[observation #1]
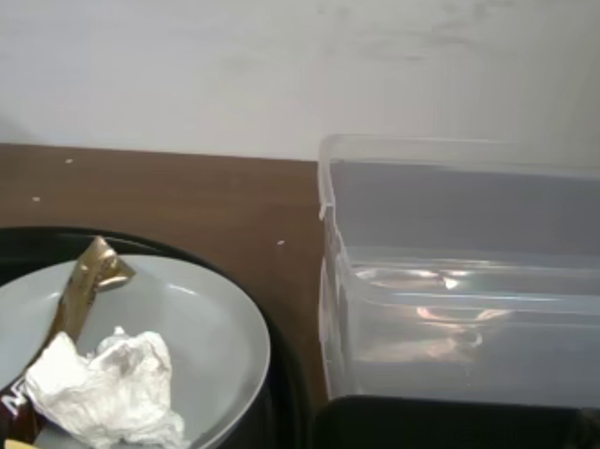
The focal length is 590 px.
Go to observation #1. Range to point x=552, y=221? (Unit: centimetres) 43.8 centimetres.
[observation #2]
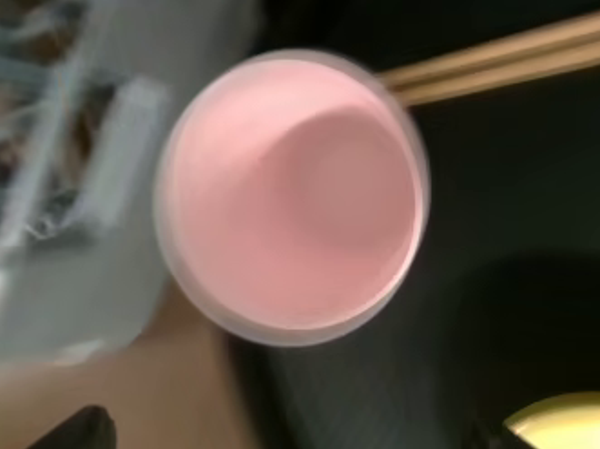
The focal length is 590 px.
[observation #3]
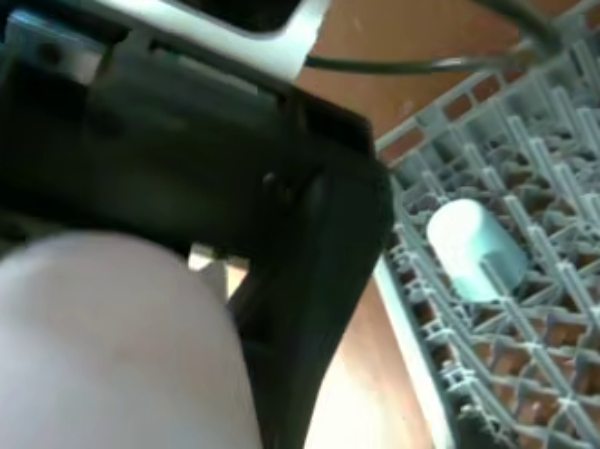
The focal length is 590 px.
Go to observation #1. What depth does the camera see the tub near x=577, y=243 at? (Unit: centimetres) 44.9 centimetres.
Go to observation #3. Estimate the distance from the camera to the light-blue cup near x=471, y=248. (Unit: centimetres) 54.4 centimetres.
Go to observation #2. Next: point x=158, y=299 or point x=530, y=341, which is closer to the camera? Point x=530, y=341.
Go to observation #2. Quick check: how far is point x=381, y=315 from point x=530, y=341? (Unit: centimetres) 5.8 centimetres.
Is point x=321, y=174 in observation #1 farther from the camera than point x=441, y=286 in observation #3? No.
